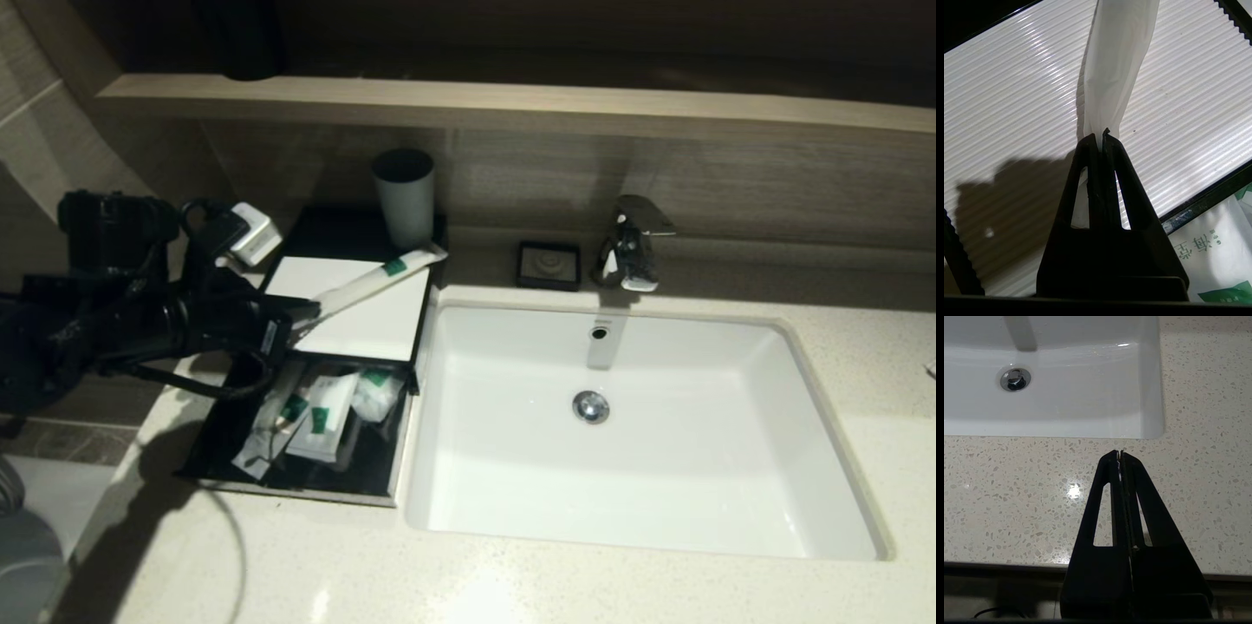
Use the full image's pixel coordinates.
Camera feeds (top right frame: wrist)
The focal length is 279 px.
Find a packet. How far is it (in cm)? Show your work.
Location: (1116, 64)
Opposite edges: (1085, 65), (1136, 77)
Size in pixels = sqrt((1136 - 1085)^2 + (77 - 65)^2) = 52 px
Real size: about 3.1 cm
Distance = focal length * real size / size in pixels = 279 * 3.1 / 52 = 16.6 cm
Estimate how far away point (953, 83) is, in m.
0.18
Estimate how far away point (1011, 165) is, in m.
0.16
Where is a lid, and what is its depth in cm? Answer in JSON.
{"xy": [994, 128], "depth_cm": 16.7}
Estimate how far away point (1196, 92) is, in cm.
16.5
